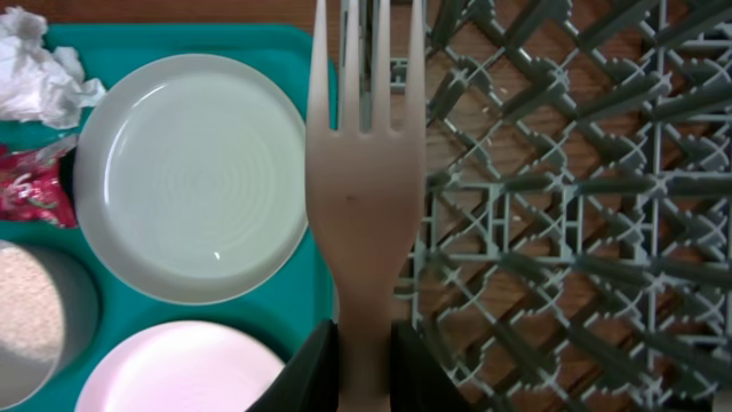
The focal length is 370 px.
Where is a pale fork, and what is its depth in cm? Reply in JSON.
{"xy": [364, 166], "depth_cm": 9.2}
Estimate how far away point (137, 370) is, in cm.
28.7
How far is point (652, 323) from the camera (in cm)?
26.3
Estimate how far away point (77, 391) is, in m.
0.297
